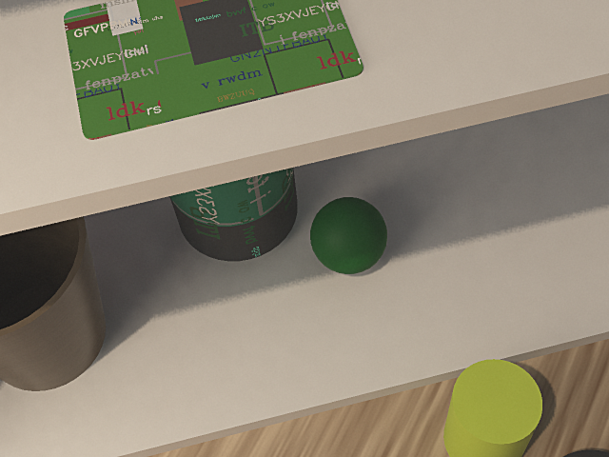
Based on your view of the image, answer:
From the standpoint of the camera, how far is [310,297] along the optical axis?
0.469 m

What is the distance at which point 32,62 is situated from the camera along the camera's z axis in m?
0.282

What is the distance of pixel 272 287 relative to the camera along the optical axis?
1.553 feet

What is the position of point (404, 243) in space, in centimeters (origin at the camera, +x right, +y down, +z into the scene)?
(5.4, 0.8, 48.2)

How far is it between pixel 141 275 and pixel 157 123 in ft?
0.746

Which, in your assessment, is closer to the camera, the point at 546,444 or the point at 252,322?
the point at 546,444

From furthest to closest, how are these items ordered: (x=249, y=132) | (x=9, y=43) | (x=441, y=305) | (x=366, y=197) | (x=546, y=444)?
(x=366, y=197) > (x=441, y=305) > (x=546, y=444) > (x=9, y=43) > (x=249, y=132)

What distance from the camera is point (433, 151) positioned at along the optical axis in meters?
0.513

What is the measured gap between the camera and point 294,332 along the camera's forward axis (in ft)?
1.505

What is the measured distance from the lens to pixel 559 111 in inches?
20.56

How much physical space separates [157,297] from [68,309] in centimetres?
8.7

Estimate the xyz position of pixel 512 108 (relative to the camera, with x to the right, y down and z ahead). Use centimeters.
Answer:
(6.2, -3.6, 26.9)

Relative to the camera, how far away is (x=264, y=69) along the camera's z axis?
0.897 feet

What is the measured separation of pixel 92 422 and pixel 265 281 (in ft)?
0.367

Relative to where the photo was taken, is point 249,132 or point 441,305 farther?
point 441,305

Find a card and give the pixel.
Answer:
(199, 56)

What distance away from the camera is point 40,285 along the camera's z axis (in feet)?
1.565

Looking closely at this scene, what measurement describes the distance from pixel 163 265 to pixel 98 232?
4.4 cm
